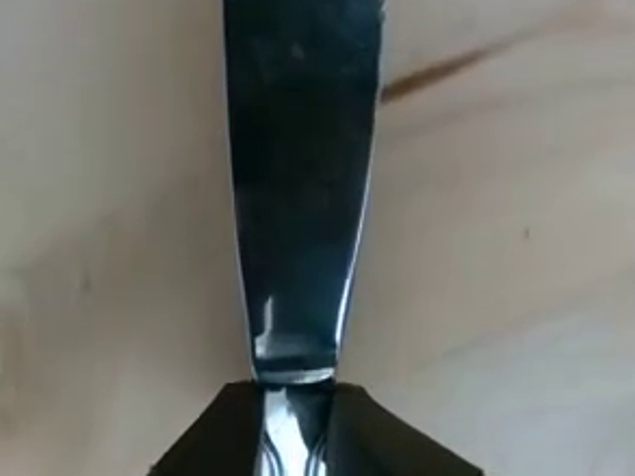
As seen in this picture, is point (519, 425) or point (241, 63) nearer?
point (241, 63)

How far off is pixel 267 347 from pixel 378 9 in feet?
0.16

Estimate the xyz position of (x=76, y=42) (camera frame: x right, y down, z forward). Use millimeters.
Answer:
(-32, -26, 91)

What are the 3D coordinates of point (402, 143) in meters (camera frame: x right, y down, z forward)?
(0.011, -0.013, 0.104)

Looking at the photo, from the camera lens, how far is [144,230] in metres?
0.10

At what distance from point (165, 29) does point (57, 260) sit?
0.118 feet

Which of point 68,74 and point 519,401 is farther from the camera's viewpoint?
point 519,401

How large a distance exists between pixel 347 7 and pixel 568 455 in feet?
0.28

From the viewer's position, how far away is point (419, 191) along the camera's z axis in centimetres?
10.7

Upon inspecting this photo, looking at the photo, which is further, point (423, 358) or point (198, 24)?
point (423, 358)

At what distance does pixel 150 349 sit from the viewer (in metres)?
0.11

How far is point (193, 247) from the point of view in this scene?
0.335ft

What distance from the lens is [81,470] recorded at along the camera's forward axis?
0.361ft

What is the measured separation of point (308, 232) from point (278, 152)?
0.47 inches

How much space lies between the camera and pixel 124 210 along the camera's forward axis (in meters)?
0.10

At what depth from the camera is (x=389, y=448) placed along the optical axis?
8.0cm

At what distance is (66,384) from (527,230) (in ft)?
0.24

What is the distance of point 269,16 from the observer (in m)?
0.09

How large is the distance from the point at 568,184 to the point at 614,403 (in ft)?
0.13

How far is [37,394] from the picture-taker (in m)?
0.10

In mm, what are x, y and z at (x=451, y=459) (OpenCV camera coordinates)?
(14, 24, 79)
